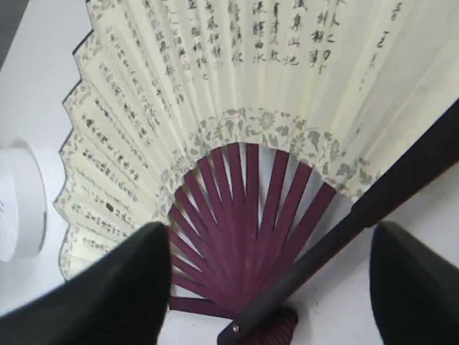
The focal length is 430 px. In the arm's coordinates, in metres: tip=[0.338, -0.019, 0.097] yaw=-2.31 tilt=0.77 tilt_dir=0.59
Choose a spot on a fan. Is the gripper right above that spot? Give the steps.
Fan: pixel (226, 83)
Going straight down, the gripper lands at: (404, 195)
Offset right in the picture ≈ -0.126 m
Offset up in the picture ≈ 0.042 m
Picture right, in the arm's axes = (cos(yaw), sin(yaw)) = (cos(-2.31), sin(-2.31)) = (-0.674, -0.739)
Picture up, in the arm's axes = (-sin(yaw), cos(yaw)) = (0.739, -0.674)
Move = offset right × picture right + offset up × picture up = -0.126 × (-0.674, -0.739) + 0.042 × (0.739, -0.674) = (0.116, 0.065) m
New position = tip + move = (0.338, -0.019) + (0.116, 0.065) = (0.454, 0.046) m
Length of the move = √(0.116² + 0.065²) = 0.133 m
Lined up (within 0.02 m)? 0.133 ≥ 0.02, so no
